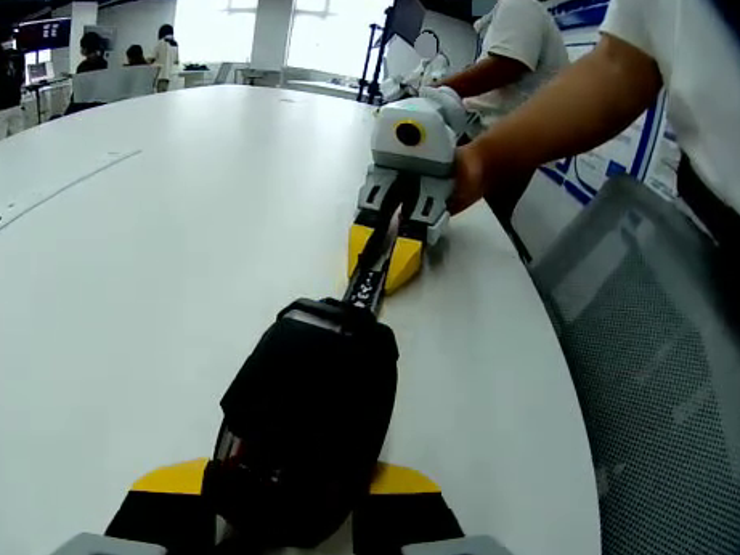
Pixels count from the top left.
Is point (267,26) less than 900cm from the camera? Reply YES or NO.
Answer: YES.
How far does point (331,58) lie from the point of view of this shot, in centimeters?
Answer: 478.5cm.
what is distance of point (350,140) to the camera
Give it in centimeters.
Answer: 71.6cm.
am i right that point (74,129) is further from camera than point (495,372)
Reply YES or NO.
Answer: YES.
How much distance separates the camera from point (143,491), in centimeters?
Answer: 6.6cm.
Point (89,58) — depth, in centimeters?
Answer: 168.4cm.
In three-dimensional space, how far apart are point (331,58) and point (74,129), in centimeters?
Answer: 540.5cm.
